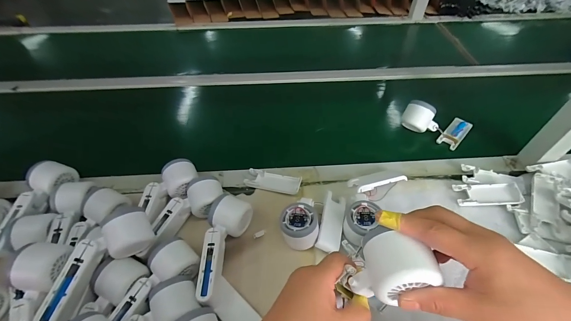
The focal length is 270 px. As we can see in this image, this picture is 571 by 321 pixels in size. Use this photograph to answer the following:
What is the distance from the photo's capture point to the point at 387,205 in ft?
1.60

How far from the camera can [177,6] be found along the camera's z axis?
0.92m

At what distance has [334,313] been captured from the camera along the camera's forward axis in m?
0.25

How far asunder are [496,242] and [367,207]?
0.744ft

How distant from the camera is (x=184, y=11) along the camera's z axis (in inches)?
36.53

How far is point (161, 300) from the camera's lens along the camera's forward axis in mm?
346

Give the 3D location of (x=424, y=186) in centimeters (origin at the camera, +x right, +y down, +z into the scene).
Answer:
(25.9, 4.9, 50.7)

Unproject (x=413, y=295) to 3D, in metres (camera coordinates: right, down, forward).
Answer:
(0.105, 0.110, 0.222)

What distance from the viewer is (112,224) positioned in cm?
36.6

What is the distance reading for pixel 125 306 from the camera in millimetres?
355

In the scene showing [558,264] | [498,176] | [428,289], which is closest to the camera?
[428,289]

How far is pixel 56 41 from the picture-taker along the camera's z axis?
1.46m

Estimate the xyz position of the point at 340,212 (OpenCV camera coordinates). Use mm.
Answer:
(94, 88, 463)

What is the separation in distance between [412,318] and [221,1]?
104.3cm

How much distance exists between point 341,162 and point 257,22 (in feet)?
2.04

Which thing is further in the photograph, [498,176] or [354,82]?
[354,82]

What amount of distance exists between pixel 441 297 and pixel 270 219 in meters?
0.30

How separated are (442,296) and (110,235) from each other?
1.288 feet

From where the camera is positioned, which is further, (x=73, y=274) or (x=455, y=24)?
(x=455, y=24)

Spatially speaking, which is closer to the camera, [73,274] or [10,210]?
[73,274]

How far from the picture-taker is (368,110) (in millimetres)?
710

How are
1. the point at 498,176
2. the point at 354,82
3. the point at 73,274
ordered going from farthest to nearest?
the point at 354,82
the point at 498,176
the point at 73,274

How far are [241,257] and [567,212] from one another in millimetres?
529
